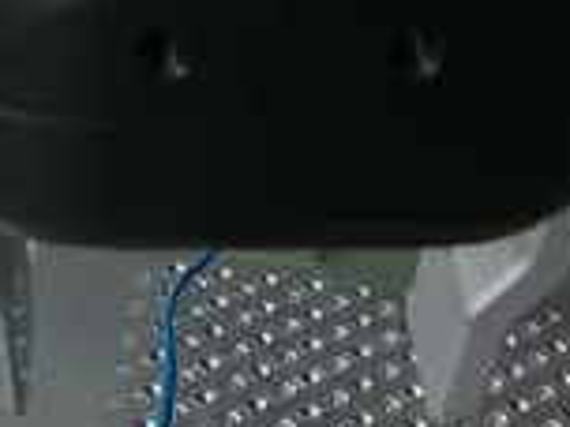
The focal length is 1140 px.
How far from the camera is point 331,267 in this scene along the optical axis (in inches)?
19.98

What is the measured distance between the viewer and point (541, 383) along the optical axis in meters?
0.461

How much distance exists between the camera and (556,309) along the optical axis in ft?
1.657

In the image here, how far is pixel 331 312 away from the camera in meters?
0.481

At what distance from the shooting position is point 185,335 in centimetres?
45.4

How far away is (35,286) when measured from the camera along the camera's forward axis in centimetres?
46.8

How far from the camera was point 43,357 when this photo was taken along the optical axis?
431 mm

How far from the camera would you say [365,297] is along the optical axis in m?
0.493

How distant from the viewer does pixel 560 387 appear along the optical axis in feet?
1.512
